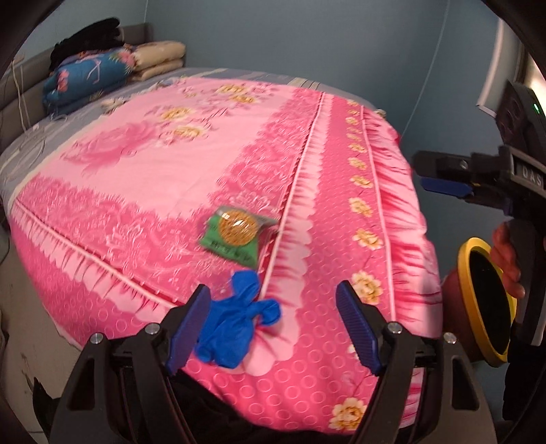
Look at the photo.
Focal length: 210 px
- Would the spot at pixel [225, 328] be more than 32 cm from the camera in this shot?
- No.
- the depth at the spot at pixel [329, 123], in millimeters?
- Around 626 mm.
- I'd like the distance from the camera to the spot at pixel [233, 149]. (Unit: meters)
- Around 0.447 m.
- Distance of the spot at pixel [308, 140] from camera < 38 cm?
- No.
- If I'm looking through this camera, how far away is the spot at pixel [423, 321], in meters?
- Around 0.237 m.
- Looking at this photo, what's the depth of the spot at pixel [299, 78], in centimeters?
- Around 132.4 cm.
